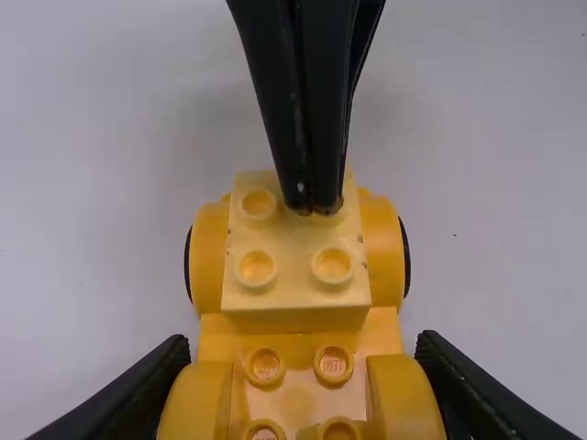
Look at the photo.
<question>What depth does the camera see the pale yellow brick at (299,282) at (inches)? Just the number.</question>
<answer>3.0</answer>
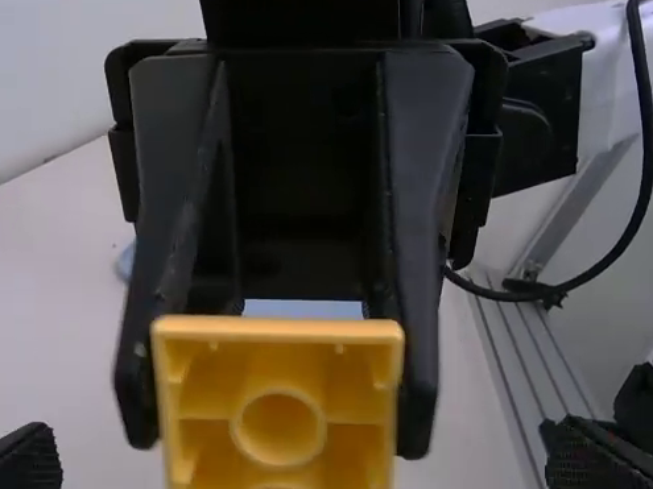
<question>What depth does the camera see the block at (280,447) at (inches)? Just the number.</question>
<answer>2.5</answer>
